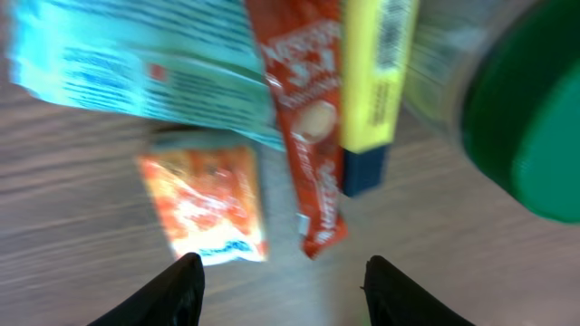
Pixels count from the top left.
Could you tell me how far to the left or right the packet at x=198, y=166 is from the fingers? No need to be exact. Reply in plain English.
Best guess: 40 millimetres left.
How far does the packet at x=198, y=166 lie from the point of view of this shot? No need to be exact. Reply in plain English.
It's about 131 millimetres away.
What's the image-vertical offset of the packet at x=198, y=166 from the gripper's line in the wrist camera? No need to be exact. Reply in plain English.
Around 15 millimetres up, I think.
